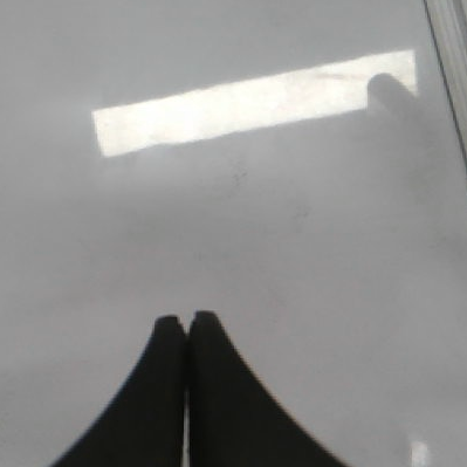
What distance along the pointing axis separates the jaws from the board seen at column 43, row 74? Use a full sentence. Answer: The approach-axis offset between the TCP and the board seen at column 43, row 74 is 14.0 centimeters.
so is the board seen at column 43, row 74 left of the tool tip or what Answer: Yep
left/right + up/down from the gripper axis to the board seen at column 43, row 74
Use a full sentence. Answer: To line the gripper up with the board seen at column 43, row 74 in its own frame, it should move 5.8 centimeters left and 3.7 centimeters up.
